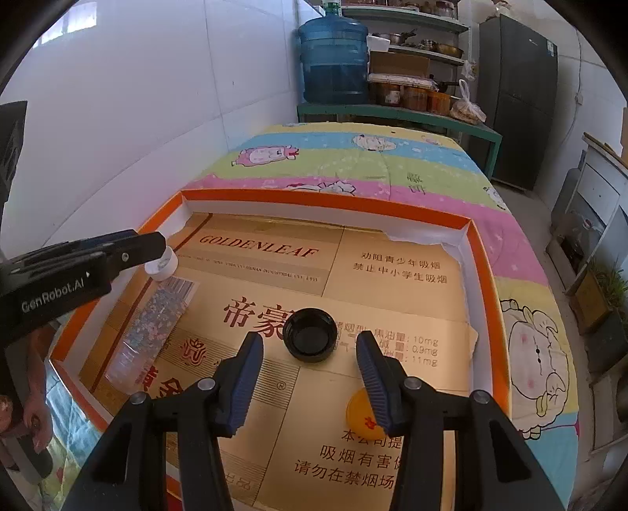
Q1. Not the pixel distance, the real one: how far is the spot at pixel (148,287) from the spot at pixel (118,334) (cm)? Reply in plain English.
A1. Around 5.0 centimeters, point to point.

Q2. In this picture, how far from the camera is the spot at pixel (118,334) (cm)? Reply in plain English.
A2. It's about 14.7 centimeters away.

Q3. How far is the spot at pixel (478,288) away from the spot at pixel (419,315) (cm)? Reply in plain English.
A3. Best guess: 5.0 centimeters.

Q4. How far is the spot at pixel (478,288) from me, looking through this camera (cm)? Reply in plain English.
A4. Roughly 14.0 centimeters from the viewpoint.

